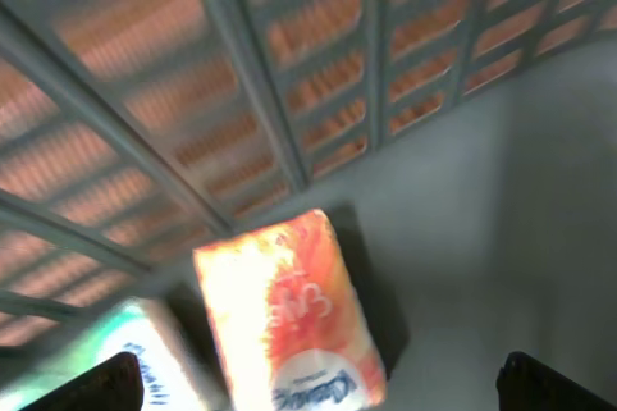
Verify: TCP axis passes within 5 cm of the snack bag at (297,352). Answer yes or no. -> Yes
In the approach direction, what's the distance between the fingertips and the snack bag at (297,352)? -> Around 4 cm
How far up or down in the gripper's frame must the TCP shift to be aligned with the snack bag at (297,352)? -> Down: 3 cm
